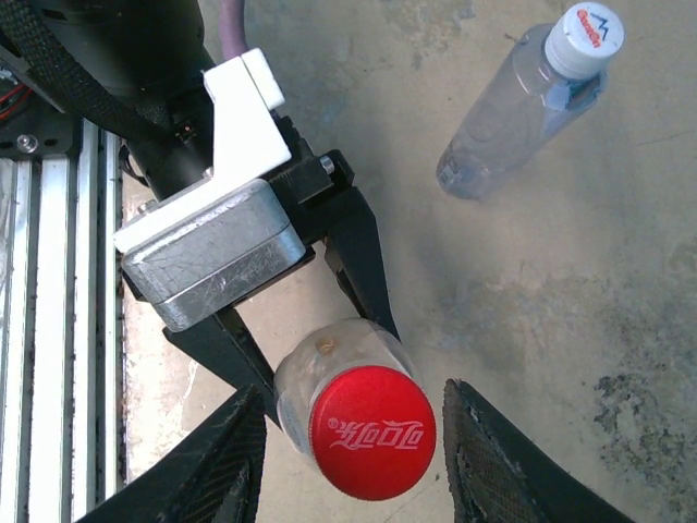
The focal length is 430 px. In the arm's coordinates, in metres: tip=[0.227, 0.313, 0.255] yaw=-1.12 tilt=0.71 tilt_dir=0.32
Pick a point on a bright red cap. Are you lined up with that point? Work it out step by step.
Bright red cap: at (370, 433)
Going straight down, the gripper lands at: (353, 403)
Offset right in the image ≈ 0.004 m
Offset up in the image ≈ -0.008 m
Image right, in the arm's axes = (cos(yaw), sin(yaw)) = (cos(-1.12), sin(-1.12)) = (0.436, -0.900)
Image up, in the arm's axes = (-sin(yaw), cos(yaw)) = (0.900, 0.436)
Move = offset right × image right + offset up × image up = 0.004 × (0.436, -0.900) + (-0.008) × (0.900, 0.436) = (-0.005, -0.007) m
New position = tip + move = (0.227, 0.313) + (-0.005, -0.007) = (0.222, 0.306) m
Length of the move = √((-0.005)² + (-0.007)²) = 0.009 m
Lined up (within 0.02 m)? 0.009 < 0.02, so yes
